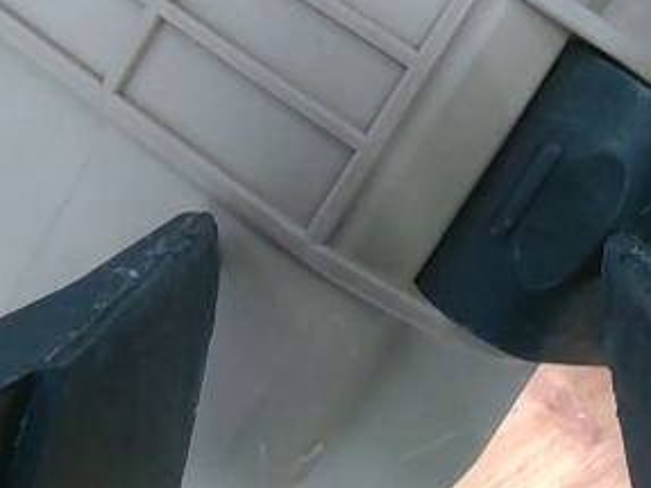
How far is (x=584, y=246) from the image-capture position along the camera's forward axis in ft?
0.484

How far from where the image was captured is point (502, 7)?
137 mm

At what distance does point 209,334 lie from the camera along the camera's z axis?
0.147 meters

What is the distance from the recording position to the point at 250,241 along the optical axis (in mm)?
155

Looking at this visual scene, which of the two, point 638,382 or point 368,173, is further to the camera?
point 368,173

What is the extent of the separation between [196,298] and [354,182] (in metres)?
0.031

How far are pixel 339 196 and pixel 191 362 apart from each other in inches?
1.37

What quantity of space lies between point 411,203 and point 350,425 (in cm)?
4.8

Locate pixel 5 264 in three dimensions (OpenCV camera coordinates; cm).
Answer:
(-6.0, 0.3, 17.5)

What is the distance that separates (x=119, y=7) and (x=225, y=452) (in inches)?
3.23

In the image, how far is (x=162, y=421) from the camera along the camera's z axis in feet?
0.403

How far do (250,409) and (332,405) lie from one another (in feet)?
0.047

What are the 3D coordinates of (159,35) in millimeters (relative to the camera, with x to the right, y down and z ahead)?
(-29, -37, 157)

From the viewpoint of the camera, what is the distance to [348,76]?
14.6 centimetres

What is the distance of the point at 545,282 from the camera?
15.0cm

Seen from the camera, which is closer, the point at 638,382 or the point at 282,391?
the point at 638,382

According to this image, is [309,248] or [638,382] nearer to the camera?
[638,382]

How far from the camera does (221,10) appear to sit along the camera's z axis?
15.2cm

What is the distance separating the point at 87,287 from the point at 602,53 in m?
0.088

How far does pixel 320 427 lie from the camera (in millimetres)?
167

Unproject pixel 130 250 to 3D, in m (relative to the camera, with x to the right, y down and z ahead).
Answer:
(-0.028, 0.001, 0.132)

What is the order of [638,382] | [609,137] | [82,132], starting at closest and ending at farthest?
1. [638,382]
2. [609,137]
3. [82,132]

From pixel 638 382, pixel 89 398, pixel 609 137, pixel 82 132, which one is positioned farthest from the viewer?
pixel 82 132
